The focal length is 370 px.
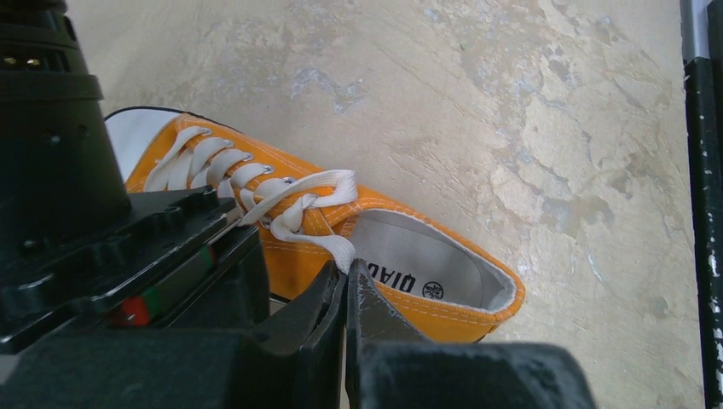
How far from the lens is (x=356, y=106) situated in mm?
267

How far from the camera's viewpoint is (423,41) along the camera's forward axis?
0.294 meters

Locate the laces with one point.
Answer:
(298, 200)

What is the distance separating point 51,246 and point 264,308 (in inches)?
2.78

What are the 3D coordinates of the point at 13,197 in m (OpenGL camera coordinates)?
(-0.078, 0.002, -0.080)

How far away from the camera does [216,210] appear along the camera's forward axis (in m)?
0.126

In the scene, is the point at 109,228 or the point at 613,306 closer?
the point at 109,228

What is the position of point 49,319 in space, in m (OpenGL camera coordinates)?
(-0.061, -0.021, -0.069)

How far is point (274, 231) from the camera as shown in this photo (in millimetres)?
165

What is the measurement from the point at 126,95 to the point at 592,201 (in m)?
0.338

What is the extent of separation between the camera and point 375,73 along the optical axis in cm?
28.0

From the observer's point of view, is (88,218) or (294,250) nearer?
(88,218)

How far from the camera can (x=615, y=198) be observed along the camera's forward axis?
0.242 m

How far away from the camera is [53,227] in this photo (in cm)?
8.6

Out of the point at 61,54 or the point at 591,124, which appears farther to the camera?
the point at 591,124

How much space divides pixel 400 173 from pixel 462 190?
43 mm

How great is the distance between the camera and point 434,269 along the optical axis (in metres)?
0.196

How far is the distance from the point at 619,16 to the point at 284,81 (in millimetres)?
288
